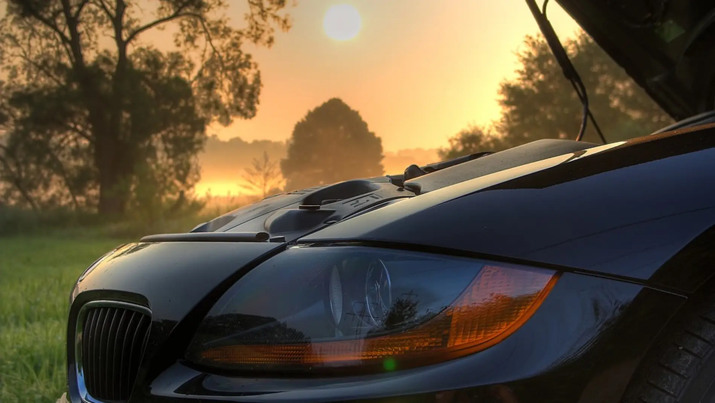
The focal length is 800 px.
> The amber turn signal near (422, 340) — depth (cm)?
Roughly 113.2 centimeters.
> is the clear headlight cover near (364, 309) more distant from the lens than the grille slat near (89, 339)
No.
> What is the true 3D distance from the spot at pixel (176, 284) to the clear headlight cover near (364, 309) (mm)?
It's about 333 millimeters.
